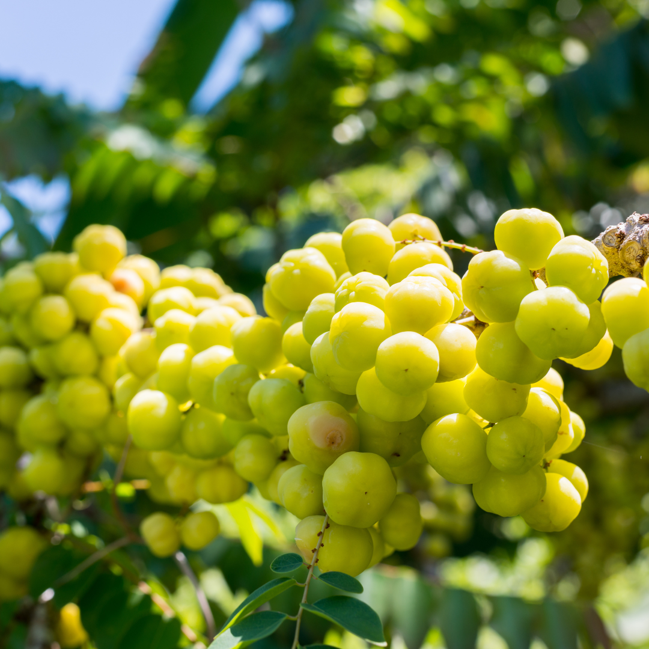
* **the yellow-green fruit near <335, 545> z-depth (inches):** 8.3
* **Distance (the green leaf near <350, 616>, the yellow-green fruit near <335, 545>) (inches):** 0.7
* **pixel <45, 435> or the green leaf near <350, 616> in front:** green leaf near <350, 616>
